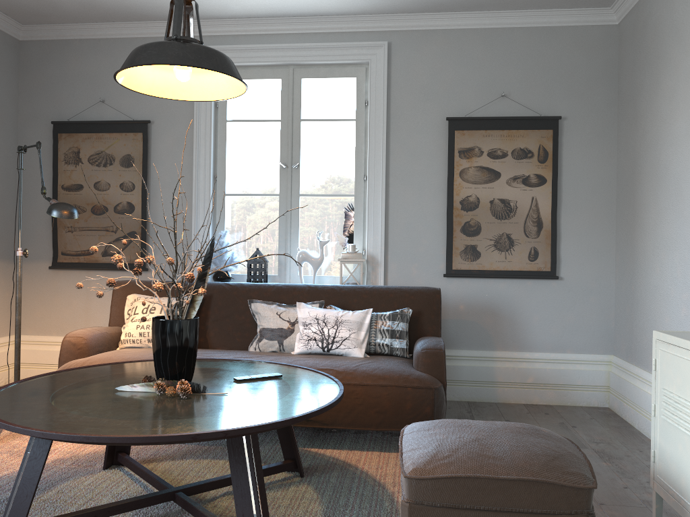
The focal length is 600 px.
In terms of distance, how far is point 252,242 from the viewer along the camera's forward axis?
4485mm

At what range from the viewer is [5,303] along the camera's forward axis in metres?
4.54

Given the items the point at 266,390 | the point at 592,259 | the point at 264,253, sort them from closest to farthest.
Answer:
the point at 266,390 → the point at 592,259 → the point at 264,253

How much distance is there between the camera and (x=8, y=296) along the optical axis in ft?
15.0

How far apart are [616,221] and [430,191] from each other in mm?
1295

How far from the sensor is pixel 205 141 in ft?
14.7

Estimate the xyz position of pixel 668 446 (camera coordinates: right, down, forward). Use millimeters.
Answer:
(1098, 653, 2031)

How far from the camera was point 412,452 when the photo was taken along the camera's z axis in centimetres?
183

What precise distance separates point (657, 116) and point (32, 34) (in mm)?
4467

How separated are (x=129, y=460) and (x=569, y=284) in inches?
120

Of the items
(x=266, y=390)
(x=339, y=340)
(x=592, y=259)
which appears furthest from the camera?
(x=592, y=259)

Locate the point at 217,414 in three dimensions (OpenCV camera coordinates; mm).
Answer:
(-412, 518, 1937)

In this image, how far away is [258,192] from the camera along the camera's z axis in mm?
4481

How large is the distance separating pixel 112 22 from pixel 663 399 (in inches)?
171

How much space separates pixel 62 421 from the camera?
1.82 m

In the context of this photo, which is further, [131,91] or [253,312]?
[131,91]

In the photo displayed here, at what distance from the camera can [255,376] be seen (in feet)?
8.19

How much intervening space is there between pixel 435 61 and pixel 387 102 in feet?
1.47

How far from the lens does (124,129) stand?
451 centimetres

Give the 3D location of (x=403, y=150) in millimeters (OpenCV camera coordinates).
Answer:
(421, -753, 4313)

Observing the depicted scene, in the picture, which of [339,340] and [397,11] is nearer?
[339,340]

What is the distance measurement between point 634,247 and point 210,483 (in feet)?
9.57
